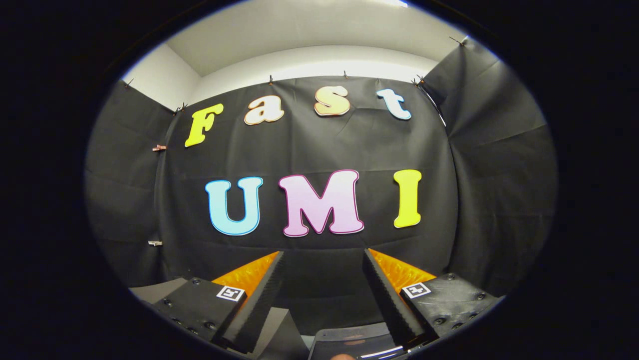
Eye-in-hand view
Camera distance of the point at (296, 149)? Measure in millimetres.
About 668 mm.
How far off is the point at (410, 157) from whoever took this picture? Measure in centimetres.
About 67.4 cm.
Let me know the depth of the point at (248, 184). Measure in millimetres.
About 644 mm.
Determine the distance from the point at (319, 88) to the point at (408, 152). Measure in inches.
About 24.1 in.
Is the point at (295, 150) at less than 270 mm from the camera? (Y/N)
N.
